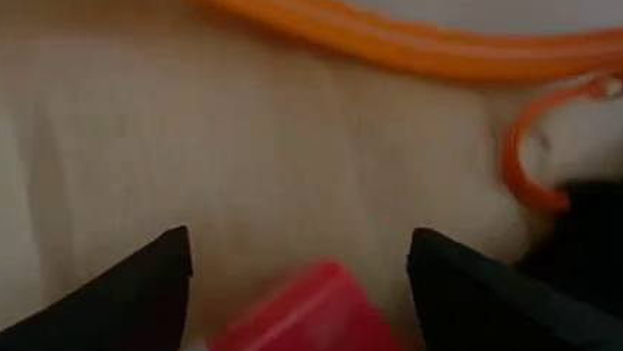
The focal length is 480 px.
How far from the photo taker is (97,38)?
4.95 inches

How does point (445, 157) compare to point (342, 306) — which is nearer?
point (342, 306)

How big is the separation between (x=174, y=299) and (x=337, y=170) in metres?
0.064

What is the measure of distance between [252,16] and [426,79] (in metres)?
0.056

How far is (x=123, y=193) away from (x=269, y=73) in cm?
5.3

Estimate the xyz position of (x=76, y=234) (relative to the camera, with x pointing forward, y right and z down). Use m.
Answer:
(0.117, -0.061, 0.015)

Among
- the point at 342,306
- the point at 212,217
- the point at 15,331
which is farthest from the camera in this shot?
the point at 212,217

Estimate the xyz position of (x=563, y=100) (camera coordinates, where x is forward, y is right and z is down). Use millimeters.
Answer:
(157, 78, -23)

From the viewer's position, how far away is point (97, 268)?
0.117 m

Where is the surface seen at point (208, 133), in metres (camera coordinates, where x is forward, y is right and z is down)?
(0.130, -0.029, -0.012)

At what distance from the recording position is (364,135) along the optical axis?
14.1cm

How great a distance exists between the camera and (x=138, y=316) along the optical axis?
0.069 m

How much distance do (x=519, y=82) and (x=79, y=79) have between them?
131 millimetres

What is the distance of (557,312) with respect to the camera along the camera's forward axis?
0.237ft

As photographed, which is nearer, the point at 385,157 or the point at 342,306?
the point at 342,306

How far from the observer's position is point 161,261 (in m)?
0.084

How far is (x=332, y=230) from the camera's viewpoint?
0.134 m

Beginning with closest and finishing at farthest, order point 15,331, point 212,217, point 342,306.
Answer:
point 15,331
point 342,306
point 212,217

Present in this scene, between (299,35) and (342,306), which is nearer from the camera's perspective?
(342,306)

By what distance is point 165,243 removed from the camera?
0.304 ft

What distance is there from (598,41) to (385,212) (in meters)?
0.087

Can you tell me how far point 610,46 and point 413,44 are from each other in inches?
2.50

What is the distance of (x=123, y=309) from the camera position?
0.065m
